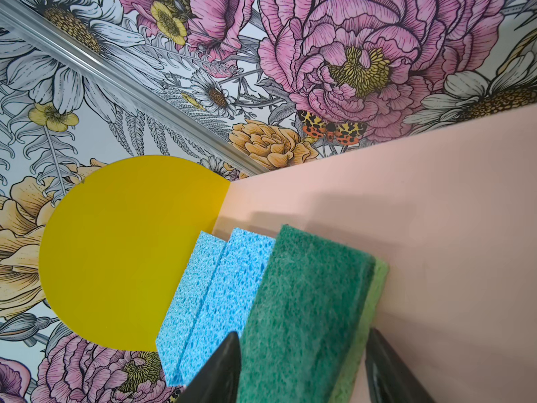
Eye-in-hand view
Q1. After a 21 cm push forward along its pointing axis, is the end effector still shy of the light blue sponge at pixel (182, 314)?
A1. No

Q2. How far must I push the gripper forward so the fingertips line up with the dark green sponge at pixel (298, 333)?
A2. Approximately 1.0 cm

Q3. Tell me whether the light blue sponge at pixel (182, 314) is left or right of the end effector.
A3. Left

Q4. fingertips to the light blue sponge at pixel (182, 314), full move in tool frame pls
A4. Left: 11.6 cm, down: 9.4 cm, forward: 9.6 cm

